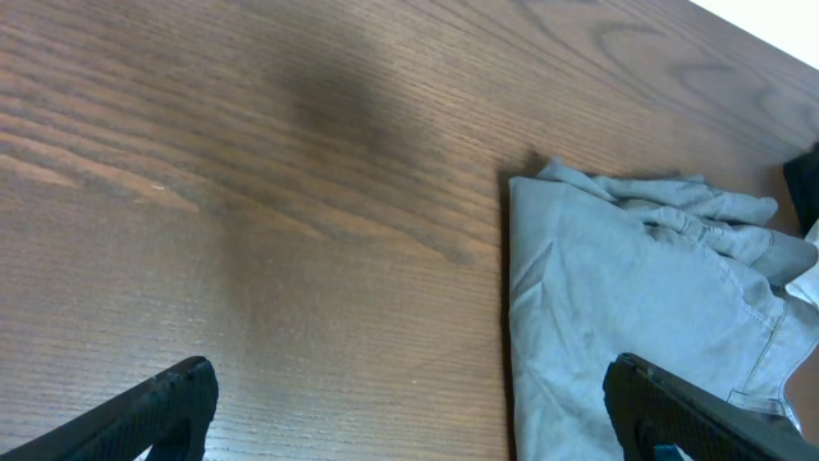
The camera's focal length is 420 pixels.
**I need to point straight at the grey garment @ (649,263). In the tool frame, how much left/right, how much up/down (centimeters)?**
19.7 cm to the right / 10.3 cm down

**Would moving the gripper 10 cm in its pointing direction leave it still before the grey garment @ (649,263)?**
Yes

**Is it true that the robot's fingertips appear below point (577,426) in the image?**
No

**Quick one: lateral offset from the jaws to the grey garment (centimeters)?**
19.7 cm to the right

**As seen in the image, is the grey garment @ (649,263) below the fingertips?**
No

